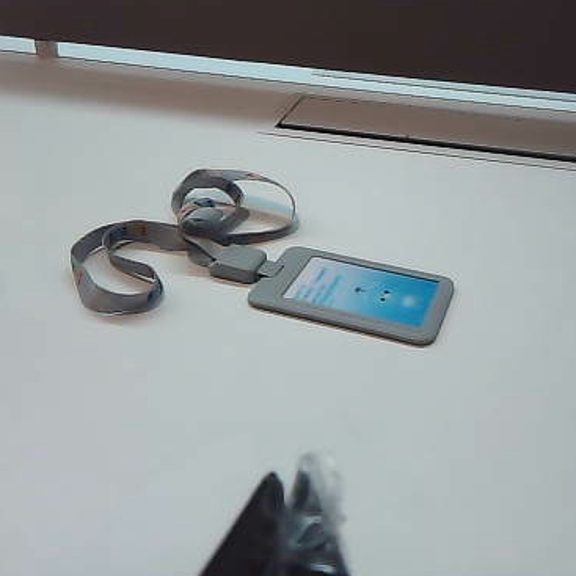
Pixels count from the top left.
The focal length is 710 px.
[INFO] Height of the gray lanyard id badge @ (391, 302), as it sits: 0.8 in.
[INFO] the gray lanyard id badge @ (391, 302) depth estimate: 16.0 in.
